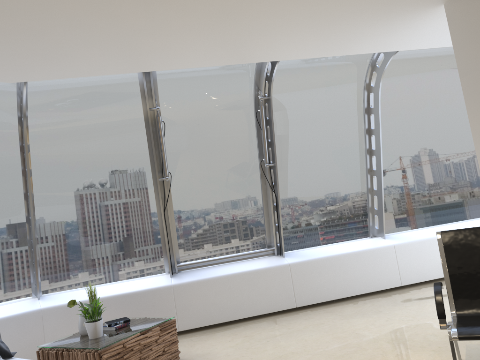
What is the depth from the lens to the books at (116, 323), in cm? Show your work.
Opposite edges: (103, 328), (130, 321)
Physical span across the view ~ 28.2 cm
Span in the image = sqrt((130 - 103)**2 + (328 - 321)**2) = 28 px
Focal length ~ 420 px
Depth = focal length * physical span / span in the image = 420 * 28.2 / 28 = 423.0 cm
